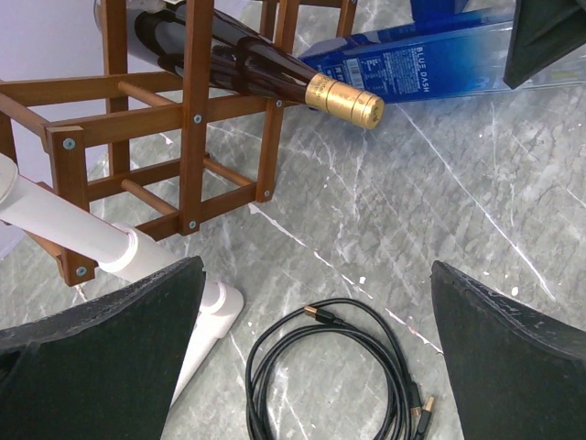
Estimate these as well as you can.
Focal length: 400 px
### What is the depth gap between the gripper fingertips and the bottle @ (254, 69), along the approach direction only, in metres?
0.249 metres.

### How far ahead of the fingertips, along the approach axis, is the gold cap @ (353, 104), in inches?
7.8 inches along the approach axis.

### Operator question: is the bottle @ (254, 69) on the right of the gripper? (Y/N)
N

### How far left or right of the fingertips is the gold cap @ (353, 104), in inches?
0.9 inches right, roughly.

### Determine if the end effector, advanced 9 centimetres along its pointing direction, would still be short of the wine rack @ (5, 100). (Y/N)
Y

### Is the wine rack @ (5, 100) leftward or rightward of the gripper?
Hmm, left.

